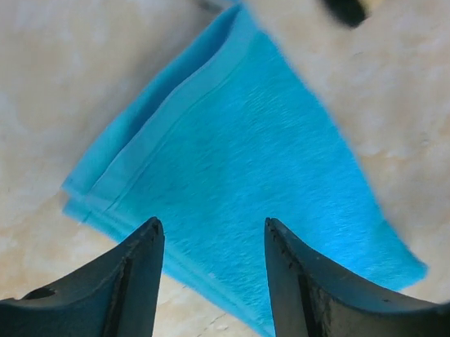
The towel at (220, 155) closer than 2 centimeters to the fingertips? nope
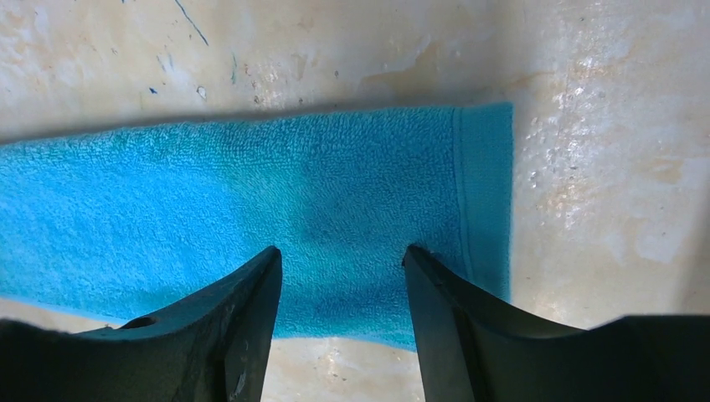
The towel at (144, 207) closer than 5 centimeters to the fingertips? nope
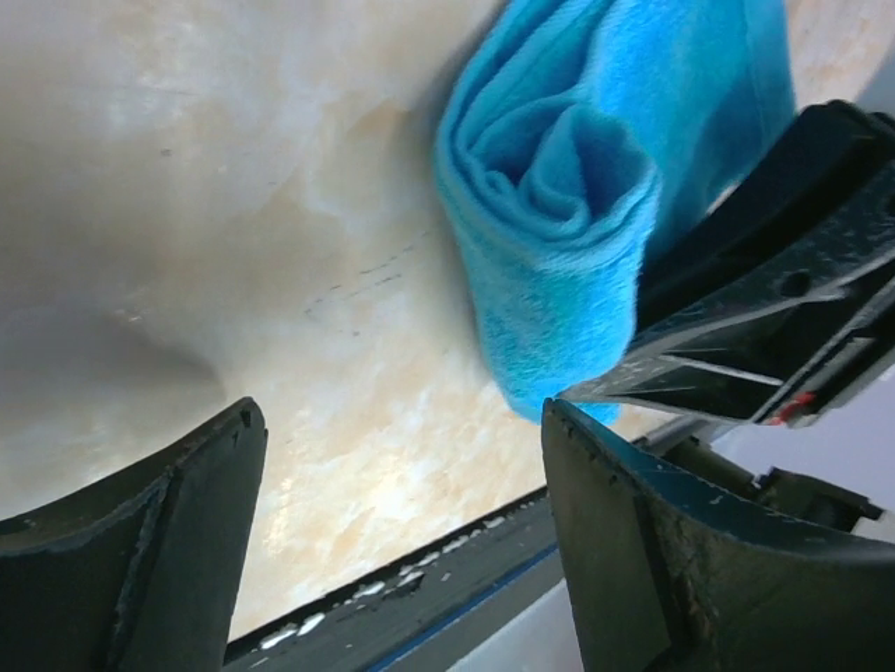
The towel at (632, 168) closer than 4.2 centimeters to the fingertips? nope
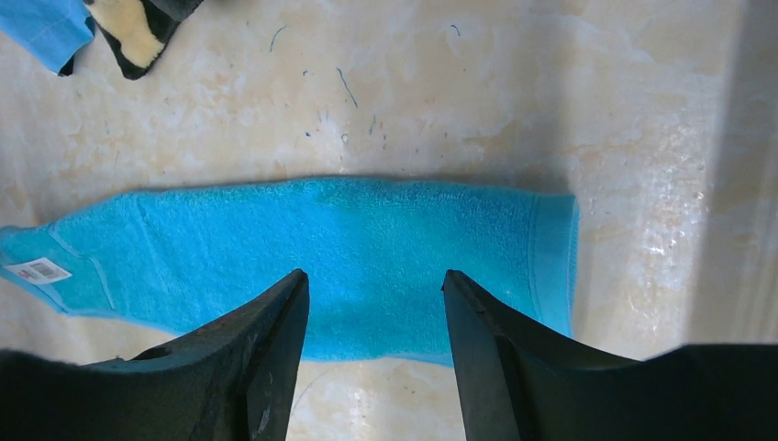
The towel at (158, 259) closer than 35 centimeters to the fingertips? yep
